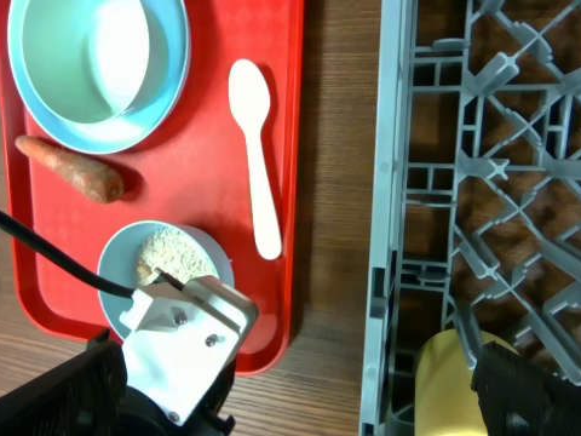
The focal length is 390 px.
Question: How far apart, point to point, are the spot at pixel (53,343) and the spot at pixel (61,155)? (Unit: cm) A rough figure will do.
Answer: My estimate is 21 cm.

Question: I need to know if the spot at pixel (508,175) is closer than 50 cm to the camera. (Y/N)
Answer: Y

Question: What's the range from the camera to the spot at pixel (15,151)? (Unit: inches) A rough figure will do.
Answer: Maybe 15 in.

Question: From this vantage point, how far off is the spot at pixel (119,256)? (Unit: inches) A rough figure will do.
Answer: Estimated at 14 in.

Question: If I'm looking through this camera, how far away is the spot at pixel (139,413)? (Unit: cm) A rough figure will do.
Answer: Roughly 21 cm from the viewpoint.

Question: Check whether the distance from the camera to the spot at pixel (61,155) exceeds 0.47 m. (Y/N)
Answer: N

